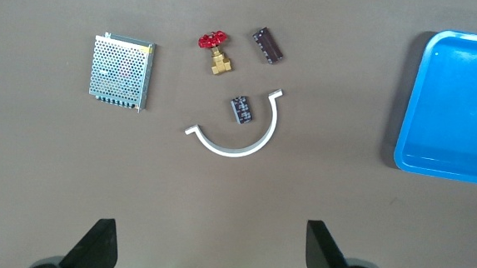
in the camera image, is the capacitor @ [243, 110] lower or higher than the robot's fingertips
higher
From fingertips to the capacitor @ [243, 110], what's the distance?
0.448 m
